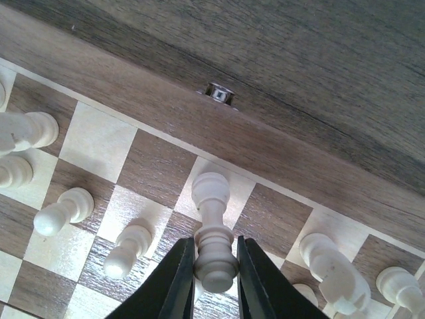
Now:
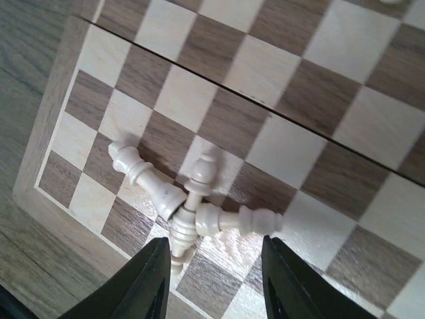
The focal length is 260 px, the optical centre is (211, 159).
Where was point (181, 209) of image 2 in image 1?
out of view
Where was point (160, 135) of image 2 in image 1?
out of view
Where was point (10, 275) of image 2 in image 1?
out of view
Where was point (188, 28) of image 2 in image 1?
[15, 273]
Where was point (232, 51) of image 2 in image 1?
[65, 297]
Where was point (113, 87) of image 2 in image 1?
out of view
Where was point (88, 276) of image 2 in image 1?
out of view
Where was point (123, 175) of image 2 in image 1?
out of view
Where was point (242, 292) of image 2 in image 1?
out of view
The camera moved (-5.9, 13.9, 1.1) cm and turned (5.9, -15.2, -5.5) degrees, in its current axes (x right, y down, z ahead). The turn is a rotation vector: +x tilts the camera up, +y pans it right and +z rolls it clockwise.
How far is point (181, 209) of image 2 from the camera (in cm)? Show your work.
Same point in image 1: out of view, so can't triangulate
Depth by eye ≈ 13.6 cm
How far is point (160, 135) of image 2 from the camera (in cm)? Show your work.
Same point in image 1: out of view, so can't triangulate
Depth by eye ≈ 15.1 cm
